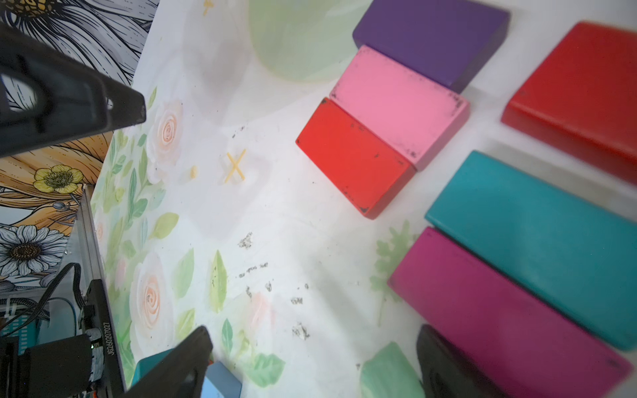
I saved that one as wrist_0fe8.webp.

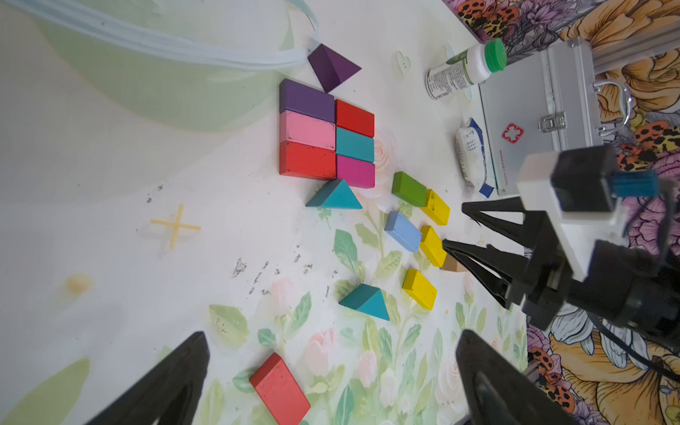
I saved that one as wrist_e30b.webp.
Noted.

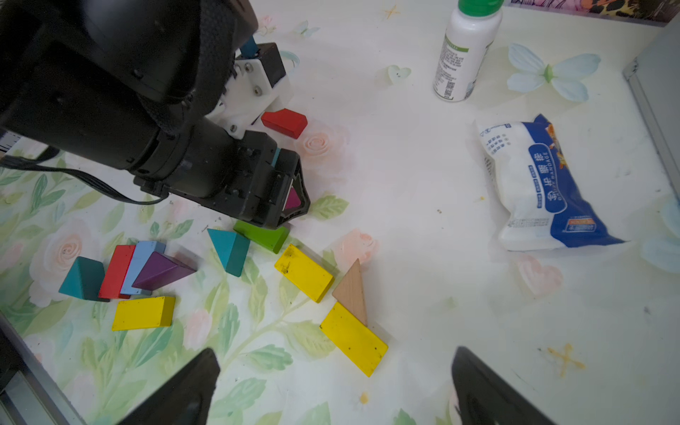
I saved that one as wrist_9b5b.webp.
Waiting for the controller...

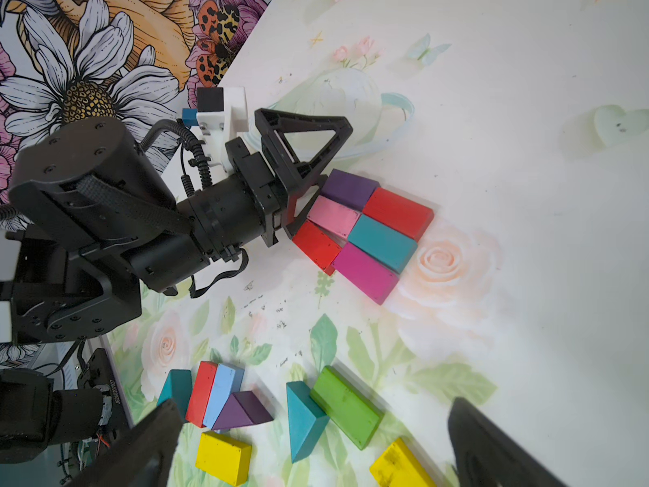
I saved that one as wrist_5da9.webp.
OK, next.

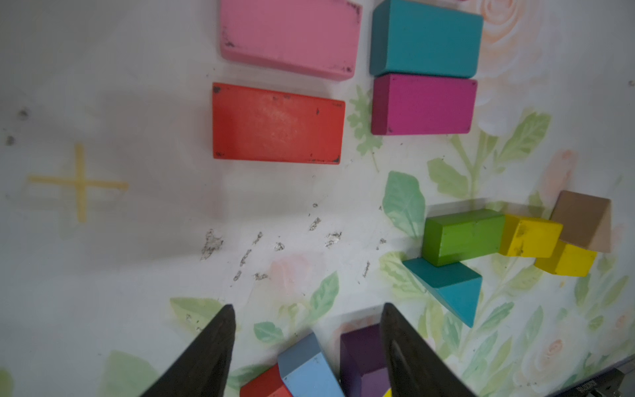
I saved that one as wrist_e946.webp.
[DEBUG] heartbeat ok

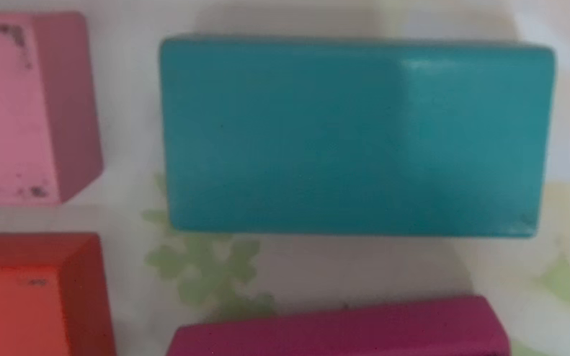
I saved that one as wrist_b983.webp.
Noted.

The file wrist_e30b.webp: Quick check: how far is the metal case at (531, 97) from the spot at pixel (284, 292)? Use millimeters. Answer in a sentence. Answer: It comes to 567 mm.
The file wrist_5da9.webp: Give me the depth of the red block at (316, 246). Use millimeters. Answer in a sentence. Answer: That's 295 mm.
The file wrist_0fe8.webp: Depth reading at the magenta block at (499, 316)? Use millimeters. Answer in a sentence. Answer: I'd say 74 mm.
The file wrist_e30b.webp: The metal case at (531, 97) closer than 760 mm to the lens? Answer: Yes
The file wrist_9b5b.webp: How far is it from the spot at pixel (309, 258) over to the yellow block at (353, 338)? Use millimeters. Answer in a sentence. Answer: The distance is about 83 mm.
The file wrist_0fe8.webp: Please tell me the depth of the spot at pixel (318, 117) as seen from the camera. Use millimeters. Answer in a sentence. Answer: It's 122 mm away.
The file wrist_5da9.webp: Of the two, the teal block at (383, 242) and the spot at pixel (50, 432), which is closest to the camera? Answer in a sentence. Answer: The teal block at (383, 242) is in front.
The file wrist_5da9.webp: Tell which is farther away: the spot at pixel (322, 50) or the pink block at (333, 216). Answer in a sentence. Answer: The spot at pixel (322, 50) is further away.
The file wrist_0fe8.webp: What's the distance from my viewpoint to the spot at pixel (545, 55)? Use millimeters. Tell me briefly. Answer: Estimated at 82 mm.
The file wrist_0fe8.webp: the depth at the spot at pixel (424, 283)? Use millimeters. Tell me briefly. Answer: 87 mm from the camera.
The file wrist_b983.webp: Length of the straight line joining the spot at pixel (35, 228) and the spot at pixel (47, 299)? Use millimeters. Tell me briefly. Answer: ~19 mm
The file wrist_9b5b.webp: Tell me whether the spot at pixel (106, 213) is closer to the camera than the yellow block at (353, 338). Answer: No
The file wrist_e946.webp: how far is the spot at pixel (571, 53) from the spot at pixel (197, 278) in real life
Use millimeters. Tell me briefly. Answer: roughly 297 mm
